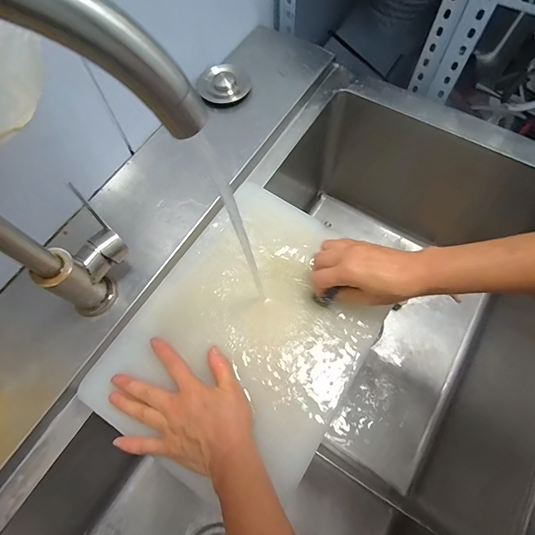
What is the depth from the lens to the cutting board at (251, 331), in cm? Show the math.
Edge pixels: (264, 189), (123, 434)
Actual size across the line of sight: about 35.3 cm
Size in pixels = sqrt((264 - 123)^2 + (434 - 189)^2) = 283 px
Focal length: about 350 px
Depth = focal length * actual size / size in pixels = 350 * 35.3 / 283 = 43.7 cm
